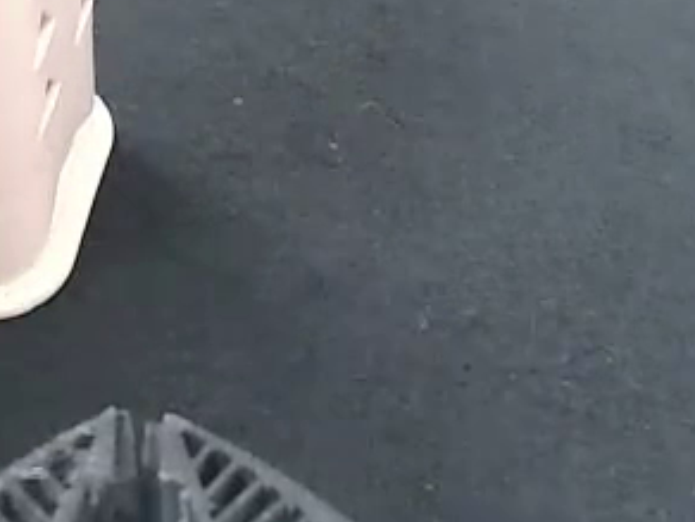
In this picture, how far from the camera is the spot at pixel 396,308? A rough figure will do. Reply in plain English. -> The spot at pixel 396,308 has a depth from the camera of 23 cm.
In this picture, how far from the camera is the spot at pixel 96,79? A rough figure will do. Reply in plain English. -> The spot at pixel 96,79 has a depth from the camera of 25 cm.
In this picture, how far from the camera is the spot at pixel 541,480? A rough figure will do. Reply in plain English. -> The spot at pixel 541,480 has a depth from the camera of 21 cm.
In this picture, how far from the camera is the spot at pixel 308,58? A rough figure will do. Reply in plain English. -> The spot at pixel 308,58 has a depth from the camera of 26 cm.
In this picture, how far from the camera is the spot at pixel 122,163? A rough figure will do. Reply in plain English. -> The spot at pixel 122,163 has a depth from the camera of 24 cm.
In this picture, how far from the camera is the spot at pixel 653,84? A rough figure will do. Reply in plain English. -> The spot at pixel 653,84 has a depth from the camera of 27 cm.
